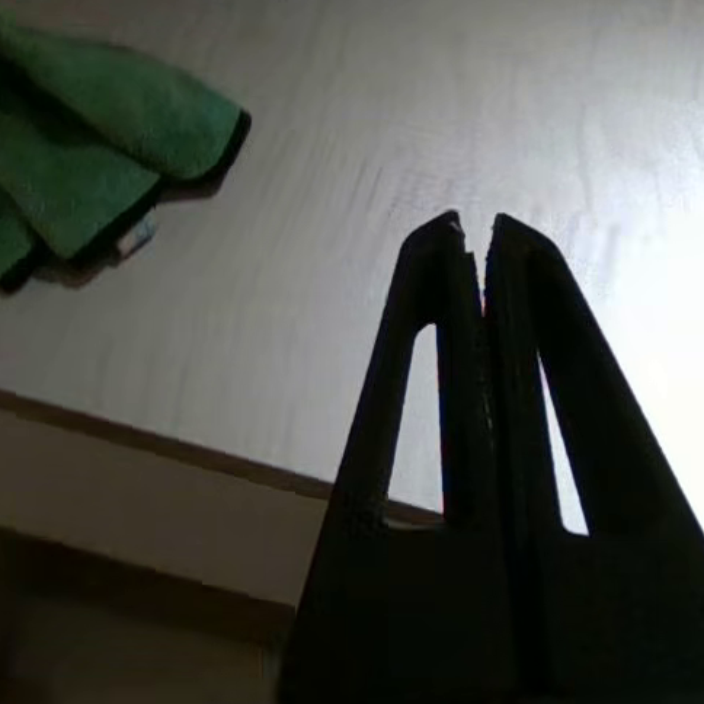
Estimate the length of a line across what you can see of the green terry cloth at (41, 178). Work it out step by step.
Physical size ≈ 12.0 cm
Endpoints: (5, 288), (88, 41)
Apparent size = √((88 - 5)² + (288 - 41)²) = 261 px
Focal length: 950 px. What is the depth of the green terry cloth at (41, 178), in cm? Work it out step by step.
Distance = focal length × physical size / apparent size = 950 × 12.0 / 261 = 43.7 cm
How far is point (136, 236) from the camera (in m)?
0.459
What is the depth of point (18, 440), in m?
0.435
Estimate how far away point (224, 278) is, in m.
0.462
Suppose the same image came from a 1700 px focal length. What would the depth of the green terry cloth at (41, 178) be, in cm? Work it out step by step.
Distance = focal length × physical size / apparent size = 1700 × 12.0 / 261 = 78.2 cm
